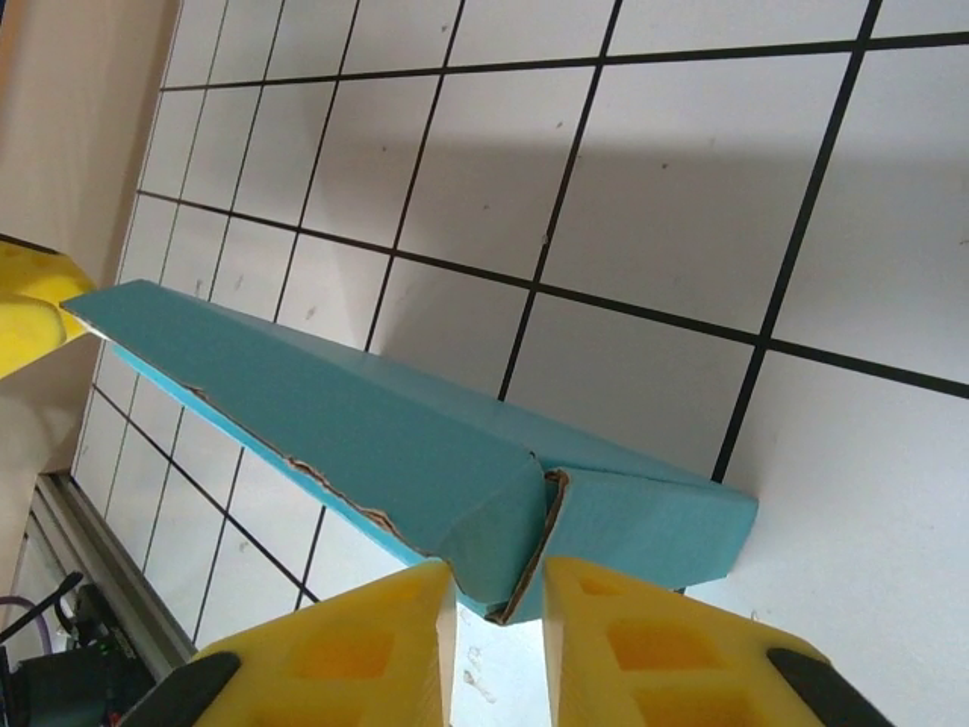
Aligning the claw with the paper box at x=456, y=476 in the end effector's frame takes 1 cm to the left and 1 cm up.
